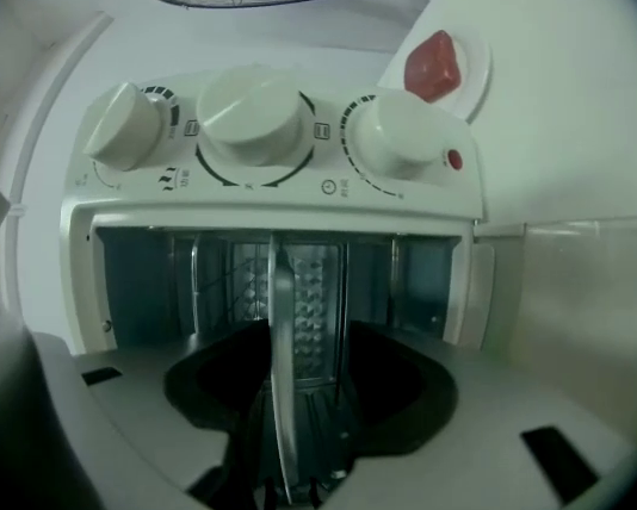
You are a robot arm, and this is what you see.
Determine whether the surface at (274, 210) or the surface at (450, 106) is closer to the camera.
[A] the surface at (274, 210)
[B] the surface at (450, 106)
A
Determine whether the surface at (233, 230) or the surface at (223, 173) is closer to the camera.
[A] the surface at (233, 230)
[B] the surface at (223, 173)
B
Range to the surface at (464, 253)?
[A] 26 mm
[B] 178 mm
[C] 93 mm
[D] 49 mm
C
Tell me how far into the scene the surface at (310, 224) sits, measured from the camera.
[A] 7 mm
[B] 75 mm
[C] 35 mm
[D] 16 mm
B
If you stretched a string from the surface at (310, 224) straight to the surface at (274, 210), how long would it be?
16 mm
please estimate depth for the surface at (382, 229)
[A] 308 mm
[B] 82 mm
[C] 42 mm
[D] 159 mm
B
